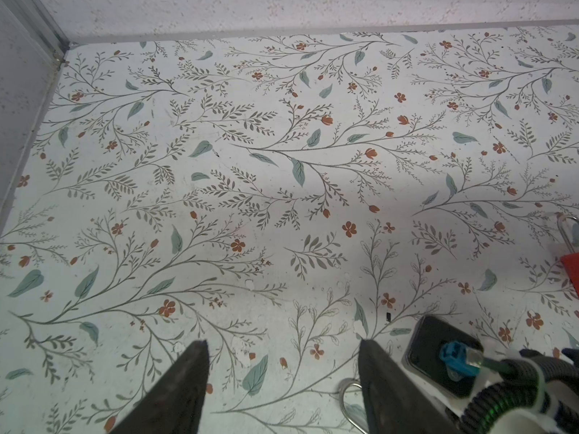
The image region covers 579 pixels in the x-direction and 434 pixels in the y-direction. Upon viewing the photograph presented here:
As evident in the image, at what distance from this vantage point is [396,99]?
356 millimetres

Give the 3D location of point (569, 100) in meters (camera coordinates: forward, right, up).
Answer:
(0.364, 0.406, 0.159)

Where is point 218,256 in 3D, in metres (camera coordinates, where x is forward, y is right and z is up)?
(0.263, -0.078, -0.041)

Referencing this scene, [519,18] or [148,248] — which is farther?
[519,18]

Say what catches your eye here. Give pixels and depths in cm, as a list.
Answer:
- bare desk [295, 150]: 31.7 cm

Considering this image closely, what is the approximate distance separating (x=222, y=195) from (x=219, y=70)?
20.4 centimetres

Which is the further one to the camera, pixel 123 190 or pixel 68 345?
pixel 123 190

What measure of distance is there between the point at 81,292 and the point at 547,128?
23.86 inches

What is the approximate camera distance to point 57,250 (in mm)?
259

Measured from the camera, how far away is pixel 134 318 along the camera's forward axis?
238 mm

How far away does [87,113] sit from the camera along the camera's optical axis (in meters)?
0.329

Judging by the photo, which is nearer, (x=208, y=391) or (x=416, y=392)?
(x=416, y=392)

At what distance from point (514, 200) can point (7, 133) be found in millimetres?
684

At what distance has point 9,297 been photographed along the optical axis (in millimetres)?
240

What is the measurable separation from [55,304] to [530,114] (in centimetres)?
62.7

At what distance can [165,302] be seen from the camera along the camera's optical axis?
0.800ft

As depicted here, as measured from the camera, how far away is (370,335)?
240 millimetres

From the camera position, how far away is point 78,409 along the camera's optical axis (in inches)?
8.23
